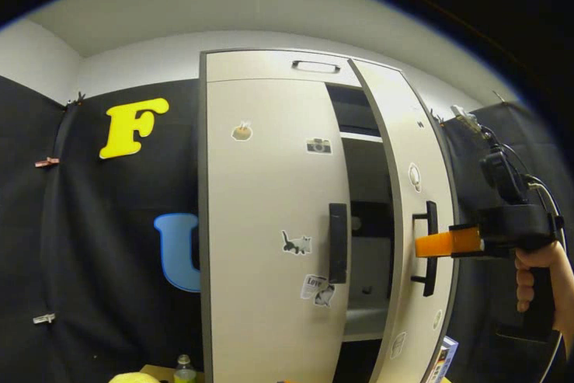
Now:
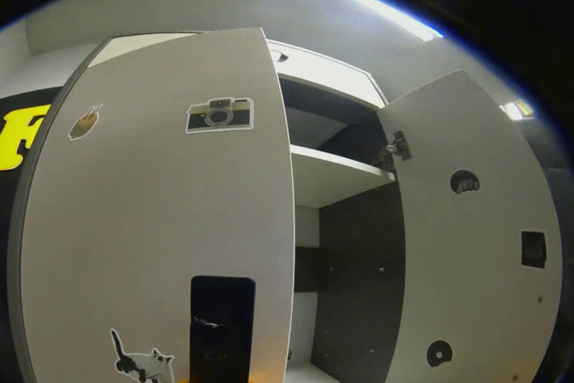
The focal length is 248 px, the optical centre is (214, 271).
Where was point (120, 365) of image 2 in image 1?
[289, 244]
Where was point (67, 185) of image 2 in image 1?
[256, 167]
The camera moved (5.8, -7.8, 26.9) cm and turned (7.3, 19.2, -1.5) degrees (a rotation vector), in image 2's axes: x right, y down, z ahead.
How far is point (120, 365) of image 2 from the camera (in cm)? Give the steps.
Match in image 1: (289, 244)
Lens distortion: too large to triangulate
Depth by eye: about 17.0 cm
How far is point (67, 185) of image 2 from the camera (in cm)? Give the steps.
Match in image 1: (256, 167)
Lens distortion: too large to triangulate
Depth by eye: about 16.9 cm
